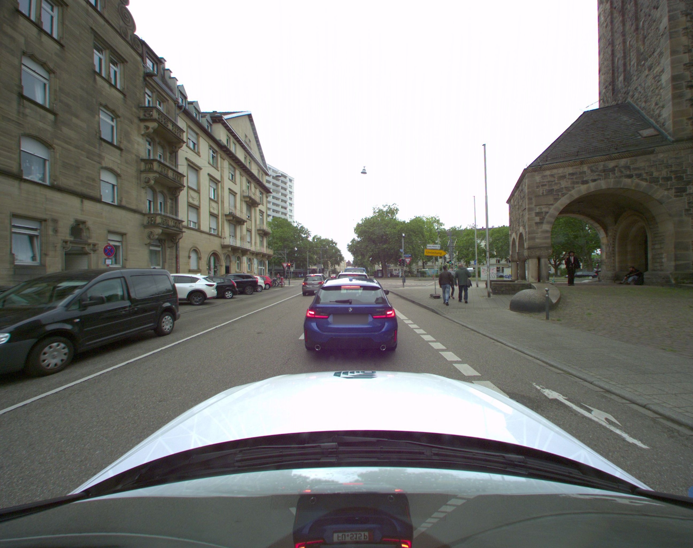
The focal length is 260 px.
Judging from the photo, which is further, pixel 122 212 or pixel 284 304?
pixel 122 212

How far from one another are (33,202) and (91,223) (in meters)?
2.56

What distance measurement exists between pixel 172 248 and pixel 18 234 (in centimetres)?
918

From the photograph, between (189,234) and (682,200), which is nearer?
(682,200)

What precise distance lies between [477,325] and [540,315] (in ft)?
8.36

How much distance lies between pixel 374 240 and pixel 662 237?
218 feet

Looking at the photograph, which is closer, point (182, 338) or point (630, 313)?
point (182, 338)

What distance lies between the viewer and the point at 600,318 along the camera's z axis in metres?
7.30

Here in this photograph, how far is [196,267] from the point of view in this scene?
952 inches

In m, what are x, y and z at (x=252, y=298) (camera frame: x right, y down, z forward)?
(-7.08, 1.84, 18.54)

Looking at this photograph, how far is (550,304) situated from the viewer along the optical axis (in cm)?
866

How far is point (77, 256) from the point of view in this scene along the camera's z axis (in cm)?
1444

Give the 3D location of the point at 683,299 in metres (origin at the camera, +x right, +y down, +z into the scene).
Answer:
(11.40, 0.93, 8.90)

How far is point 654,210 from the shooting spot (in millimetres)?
12352

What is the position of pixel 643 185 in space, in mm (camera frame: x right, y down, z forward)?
(13507, -3940, 11972)

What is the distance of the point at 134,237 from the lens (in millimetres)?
17058

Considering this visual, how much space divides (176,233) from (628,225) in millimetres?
30258

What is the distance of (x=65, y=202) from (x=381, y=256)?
67292 millimetres

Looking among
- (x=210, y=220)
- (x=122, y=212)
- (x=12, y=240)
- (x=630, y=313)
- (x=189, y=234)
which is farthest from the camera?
(x=210, y=220)

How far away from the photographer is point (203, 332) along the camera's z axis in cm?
725

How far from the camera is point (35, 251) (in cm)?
1221

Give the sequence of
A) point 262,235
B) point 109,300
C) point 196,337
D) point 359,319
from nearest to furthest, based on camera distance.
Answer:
point 359,319
point 109,300
point 196,337
point 262,235

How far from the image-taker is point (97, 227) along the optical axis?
47.8 ft
